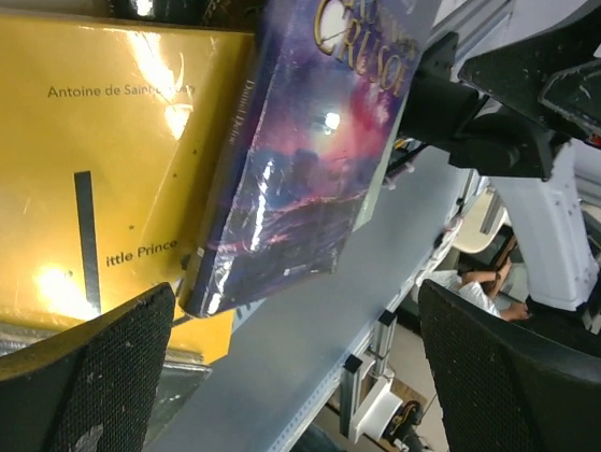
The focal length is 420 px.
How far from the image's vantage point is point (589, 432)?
0.060 meters

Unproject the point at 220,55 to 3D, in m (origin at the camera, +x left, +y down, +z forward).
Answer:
(0.033, -0.071, 0.177)

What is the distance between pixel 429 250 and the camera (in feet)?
2.845

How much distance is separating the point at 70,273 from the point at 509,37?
67.4cm

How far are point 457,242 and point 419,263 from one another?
1.224 meters

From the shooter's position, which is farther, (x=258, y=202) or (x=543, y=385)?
(x=258, y=202)

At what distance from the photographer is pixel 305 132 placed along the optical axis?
20.6 centimetres

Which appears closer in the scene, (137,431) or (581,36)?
(137,431)

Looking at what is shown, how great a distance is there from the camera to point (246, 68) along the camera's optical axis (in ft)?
0.592

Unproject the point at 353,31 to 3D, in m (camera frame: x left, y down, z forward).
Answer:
(-0.025, -0.092, 0.202)

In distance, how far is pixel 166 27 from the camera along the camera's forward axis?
0.518 feet

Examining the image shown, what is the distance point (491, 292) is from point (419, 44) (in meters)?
3.030

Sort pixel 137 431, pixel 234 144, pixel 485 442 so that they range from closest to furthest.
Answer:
pixel 485 442
pixel 137 431
pixel 234 144

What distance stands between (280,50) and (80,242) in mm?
114

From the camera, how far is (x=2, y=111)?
0.434ft

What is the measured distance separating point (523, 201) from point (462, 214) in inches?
24.33

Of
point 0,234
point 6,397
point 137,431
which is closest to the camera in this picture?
point 6,397

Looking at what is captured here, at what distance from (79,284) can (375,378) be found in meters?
0.845

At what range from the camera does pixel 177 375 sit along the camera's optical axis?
0.246 metres

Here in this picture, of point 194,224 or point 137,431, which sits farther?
point 194,224

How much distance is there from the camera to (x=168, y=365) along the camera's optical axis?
236 millimetres

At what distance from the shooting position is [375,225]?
0.531 metres

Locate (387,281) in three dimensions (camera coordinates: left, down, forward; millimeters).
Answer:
(-146, 93, 707)
